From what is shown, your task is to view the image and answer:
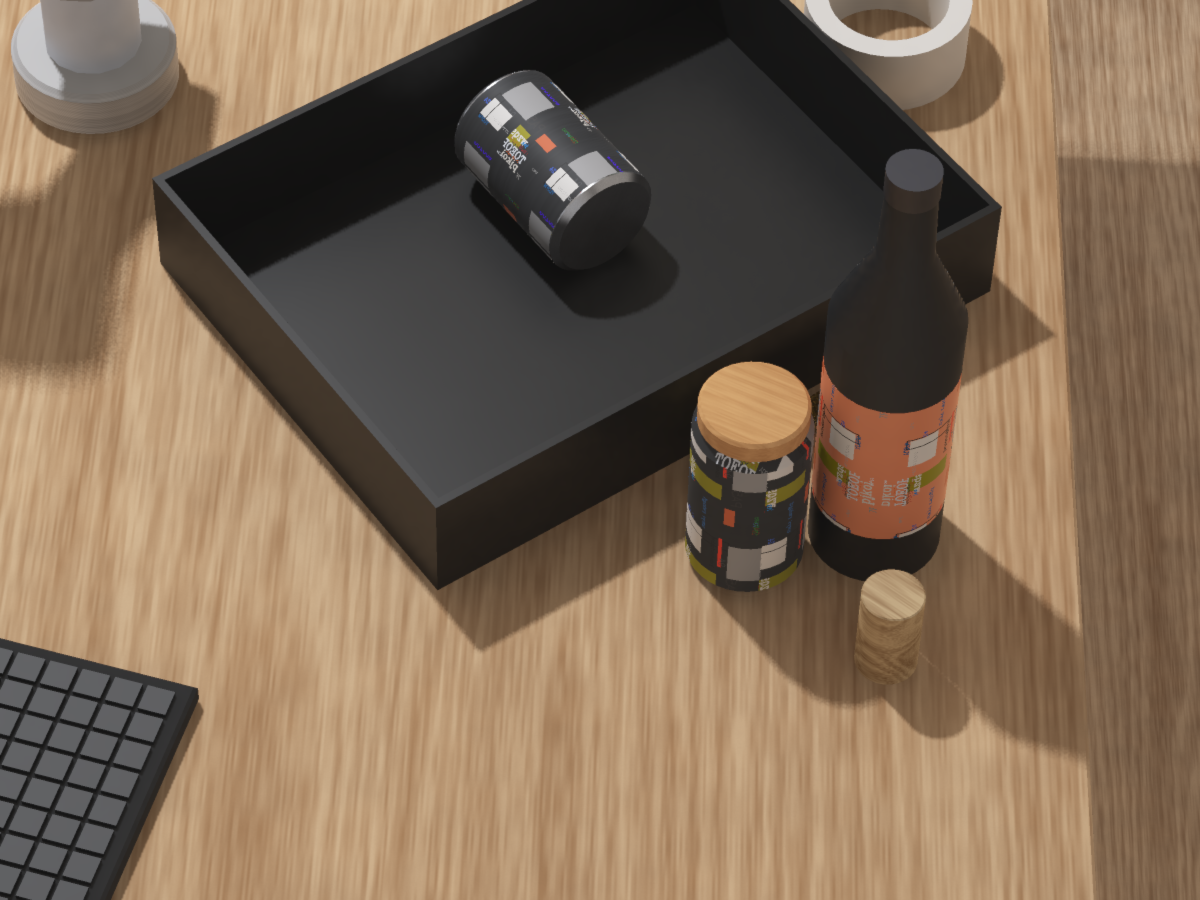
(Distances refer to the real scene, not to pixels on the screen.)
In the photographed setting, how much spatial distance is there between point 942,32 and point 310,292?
16.82 inches

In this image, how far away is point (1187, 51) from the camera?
368.1cm

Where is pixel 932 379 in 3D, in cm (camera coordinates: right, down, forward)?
(17.8, -3.8, 219.8)

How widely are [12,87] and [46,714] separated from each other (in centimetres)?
49.6

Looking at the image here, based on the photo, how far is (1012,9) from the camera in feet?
8.606

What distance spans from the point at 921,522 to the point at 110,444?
0.474 meters

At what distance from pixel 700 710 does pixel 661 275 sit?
1.048 ft

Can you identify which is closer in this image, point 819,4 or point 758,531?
point 758,531

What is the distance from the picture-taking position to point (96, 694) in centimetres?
225.0

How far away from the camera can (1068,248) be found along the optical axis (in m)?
3.528

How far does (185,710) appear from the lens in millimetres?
2249

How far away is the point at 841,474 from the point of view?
2.269 metres

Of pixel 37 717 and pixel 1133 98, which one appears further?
pixel 1133 98

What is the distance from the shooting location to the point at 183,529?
7.692ft

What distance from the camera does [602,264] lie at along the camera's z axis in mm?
2475

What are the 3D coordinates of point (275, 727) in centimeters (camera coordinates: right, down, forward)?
(-17.9, 15.3, 225.9)

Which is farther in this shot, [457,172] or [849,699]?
[457,172]

